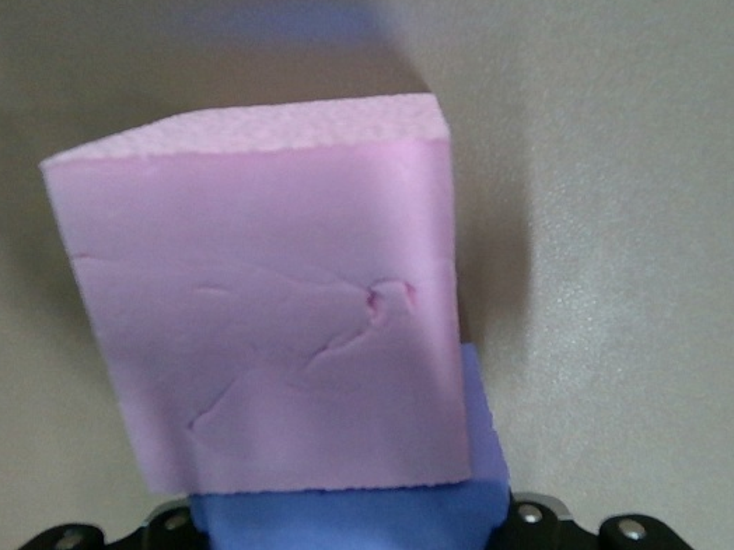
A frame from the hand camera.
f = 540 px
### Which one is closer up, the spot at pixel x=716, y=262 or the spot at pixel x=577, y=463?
the spot at pixel x=716, y=262

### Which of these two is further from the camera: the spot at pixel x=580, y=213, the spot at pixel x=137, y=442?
the spot at pixel x=580, y=213

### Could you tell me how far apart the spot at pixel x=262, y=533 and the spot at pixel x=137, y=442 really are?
30 mm

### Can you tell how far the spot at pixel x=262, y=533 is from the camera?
110 mm

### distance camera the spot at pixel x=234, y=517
109 mm

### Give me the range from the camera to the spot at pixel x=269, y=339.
94 mm

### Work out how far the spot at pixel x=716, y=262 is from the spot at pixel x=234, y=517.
135 mm

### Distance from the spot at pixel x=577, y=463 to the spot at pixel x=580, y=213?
84 mm

